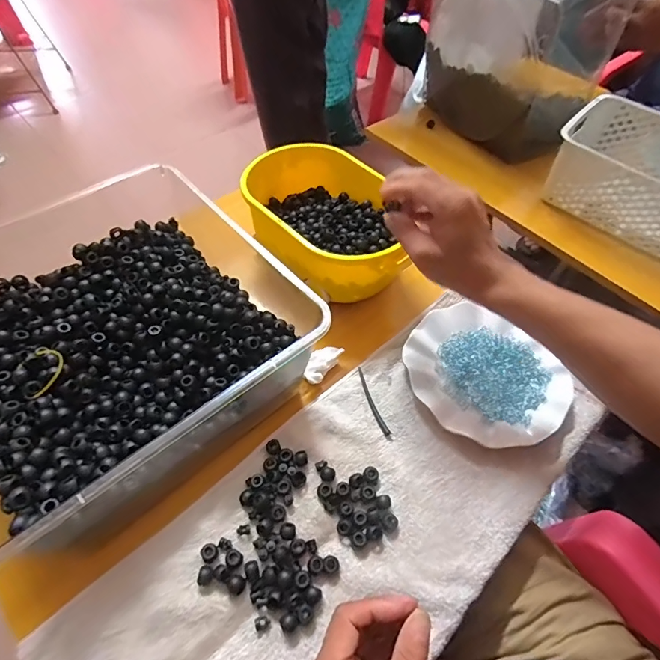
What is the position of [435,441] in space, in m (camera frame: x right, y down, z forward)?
(0.112, 0.119, 0.445)

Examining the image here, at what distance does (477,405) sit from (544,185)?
45.0 cm

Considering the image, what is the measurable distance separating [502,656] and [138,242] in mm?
574

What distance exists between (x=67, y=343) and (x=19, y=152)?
5.305ft

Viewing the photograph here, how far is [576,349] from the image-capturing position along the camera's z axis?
36.3 centimetres

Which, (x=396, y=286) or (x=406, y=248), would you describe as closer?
(x=406, y=248)

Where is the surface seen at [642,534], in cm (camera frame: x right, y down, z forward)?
(30.6, 20.0, 40.8)

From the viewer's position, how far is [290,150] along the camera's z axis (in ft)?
1.861

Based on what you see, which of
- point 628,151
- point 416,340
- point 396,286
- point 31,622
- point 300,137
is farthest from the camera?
point 300,137

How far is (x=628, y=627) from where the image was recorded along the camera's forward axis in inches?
16.32

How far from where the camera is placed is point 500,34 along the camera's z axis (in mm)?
1122

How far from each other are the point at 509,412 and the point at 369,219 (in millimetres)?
296

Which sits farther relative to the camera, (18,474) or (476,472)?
(476,472)

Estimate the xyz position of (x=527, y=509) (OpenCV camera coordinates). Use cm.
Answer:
(19.6, 17.8, 41.3)

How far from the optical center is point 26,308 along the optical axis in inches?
16.55

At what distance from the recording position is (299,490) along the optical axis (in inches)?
16.13

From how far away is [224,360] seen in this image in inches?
16.62

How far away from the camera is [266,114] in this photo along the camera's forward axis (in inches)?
42.27

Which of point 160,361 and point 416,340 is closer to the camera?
point 160,361

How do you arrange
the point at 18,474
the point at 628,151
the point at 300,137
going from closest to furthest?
the point at 18,474 → the point at 628,151 → the point at 300,137

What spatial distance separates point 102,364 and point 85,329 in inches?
1.50

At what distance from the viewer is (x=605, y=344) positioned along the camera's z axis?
0.346 meters

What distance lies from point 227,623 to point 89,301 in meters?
0.330
